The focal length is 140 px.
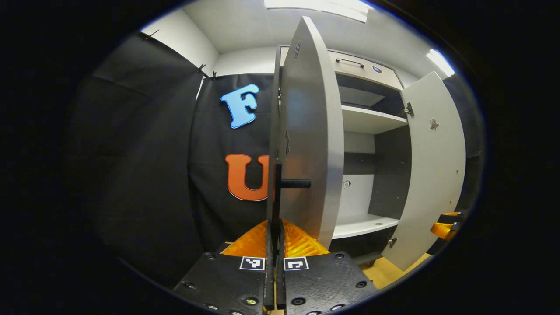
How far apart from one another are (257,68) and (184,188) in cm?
98.4

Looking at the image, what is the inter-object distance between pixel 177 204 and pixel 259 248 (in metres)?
0.761

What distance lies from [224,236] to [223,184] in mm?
364

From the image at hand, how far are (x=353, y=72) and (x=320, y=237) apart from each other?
375mm

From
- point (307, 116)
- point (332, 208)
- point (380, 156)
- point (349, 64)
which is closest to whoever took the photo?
point (332, 208)

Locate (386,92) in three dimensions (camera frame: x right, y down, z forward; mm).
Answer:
(306, -217, 266)

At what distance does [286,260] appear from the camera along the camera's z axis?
0.061 m

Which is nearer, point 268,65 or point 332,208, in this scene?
point 332,208

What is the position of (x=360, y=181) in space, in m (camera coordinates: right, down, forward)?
(0.257, 0.079, 0.387)

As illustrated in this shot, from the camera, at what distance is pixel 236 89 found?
0.672 metres

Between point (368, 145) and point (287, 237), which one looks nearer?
point (287, 237)

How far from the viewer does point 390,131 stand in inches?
11.78

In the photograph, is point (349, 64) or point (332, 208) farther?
point (349, 64)

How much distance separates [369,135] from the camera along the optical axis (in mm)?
387

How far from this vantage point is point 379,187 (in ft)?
1.114

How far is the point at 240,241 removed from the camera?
0.291ft

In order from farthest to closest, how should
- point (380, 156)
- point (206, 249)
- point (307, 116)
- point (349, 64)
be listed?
point (206, 249), point (380, 156), point (349, 64), point (307, 116)

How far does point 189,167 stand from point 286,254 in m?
0.791

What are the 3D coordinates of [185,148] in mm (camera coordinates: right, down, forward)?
(-526, -70, 655)

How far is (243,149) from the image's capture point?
2.167 feet

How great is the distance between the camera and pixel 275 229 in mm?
113

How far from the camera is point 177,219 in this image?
55.8cm

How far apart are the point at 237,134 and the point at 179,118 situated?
364mm
